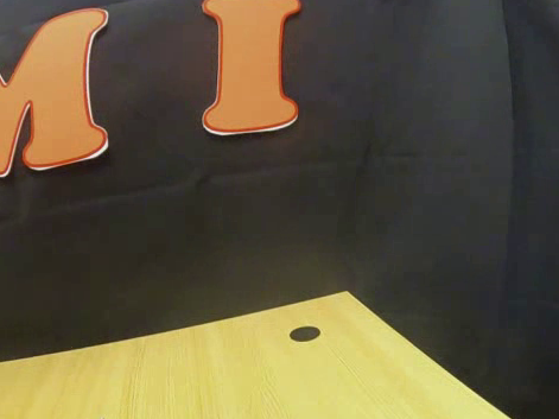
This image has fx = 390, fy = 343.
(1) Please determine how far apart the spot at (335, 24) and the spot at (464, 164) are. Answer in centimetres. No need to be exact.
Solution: My estimate is 40cm.
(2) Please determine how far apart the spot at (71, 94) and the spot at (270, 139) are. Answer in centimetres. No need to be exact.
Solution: My estimate is 37cm.
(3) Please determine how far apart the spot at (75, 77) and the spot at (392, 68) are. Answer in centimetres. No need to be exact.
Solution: My estimate is 59cm.
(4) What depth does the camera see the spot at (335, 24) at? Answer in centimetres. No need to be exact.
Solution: Maybe 64cm.
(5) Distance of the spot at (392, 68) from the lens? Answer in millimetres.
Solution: It's 702mm away.
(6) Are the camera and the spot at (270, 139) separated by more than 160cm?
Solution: No
